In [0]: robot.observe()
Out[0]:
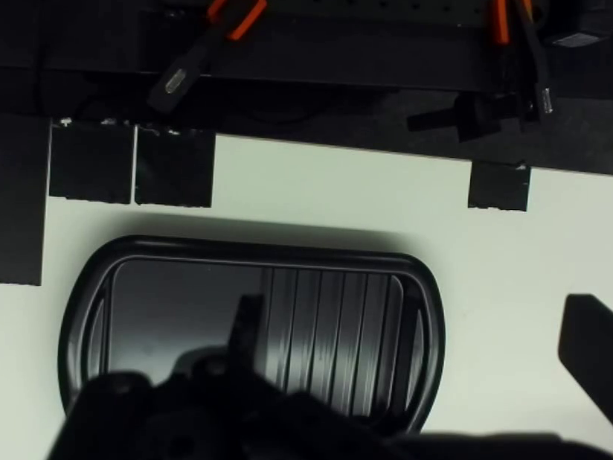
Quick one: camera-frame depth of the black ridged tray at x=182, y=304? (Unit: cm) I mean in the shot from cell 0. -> 37.8cm.
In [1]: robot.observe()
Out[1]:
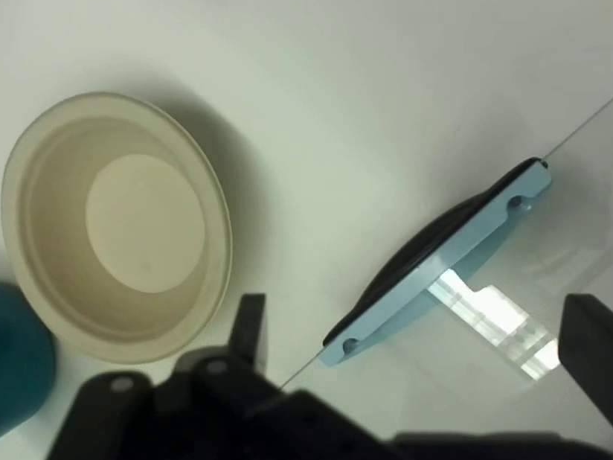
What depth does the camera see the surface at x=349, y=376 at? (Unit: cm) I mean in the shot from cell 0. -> 40.8cm.
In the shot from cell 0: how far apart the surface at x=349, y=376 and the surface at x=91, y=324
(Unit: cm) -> 18.8cm.
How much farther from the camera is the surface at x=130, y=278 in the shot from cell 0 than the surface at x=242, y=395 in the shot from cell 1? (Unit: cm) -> 26.4cm.
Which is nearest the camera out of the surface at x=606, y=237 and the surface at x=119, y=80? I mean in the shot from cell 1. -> The surface at x=606, y=237.
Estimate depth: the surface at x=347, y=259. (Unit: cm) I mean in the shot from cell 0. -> 38.1cm.
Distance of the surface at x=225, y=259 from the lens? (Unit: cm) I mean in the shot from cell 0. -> 36.3cm.
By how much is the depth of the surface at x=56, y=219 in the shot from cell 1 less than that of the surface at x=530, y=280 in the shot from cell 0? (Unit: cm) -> 8.4cm.
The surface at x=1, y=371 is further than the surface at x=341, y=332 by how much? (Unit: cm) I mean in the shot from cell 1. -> 8.5cm.
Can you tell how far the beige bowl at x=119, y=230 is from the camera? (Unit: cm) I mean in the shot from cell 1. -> 35.6cm.
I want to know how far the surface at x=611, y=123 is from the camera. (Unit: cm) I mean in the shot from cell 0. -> 128.7cm.
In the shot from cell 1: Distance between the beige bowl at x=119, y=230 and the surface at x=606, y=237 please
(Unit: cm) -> 28.2cm.
